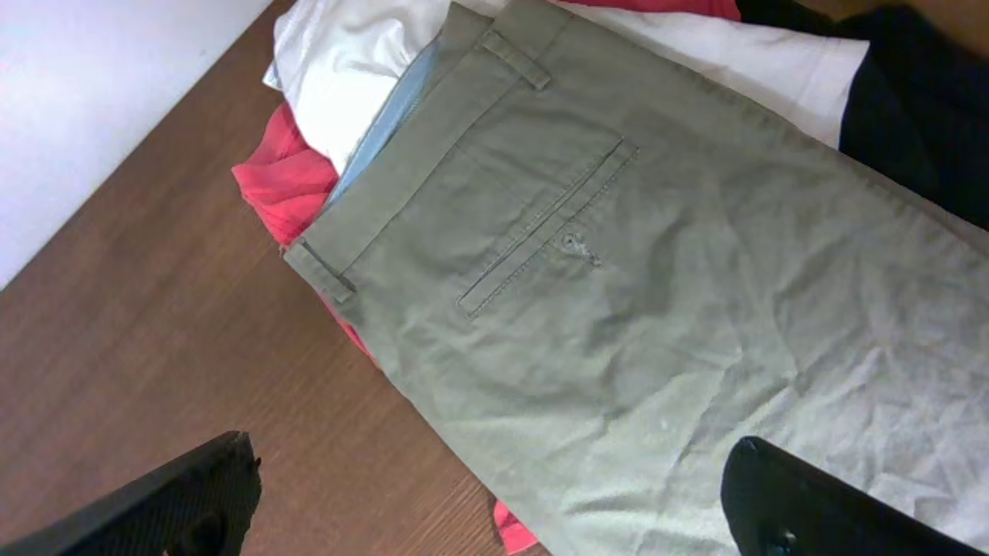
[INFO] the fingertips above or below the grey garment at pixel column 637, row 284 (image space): Below.
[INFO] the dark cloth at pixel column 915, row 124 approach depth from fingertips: 211 millimeters.
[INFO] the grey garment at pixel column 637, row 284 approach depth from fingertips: 169 millimeters.
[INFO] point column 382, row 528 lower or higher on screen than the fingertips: Lower.
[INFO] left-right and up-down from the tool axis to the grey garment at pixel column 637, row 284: Right by 77 millimeters; down by 44 millimeters.
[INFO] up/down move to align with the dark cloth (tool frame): Up by 34 millimeters.
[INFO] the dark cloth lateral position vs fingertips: Right by 231 millimeters.
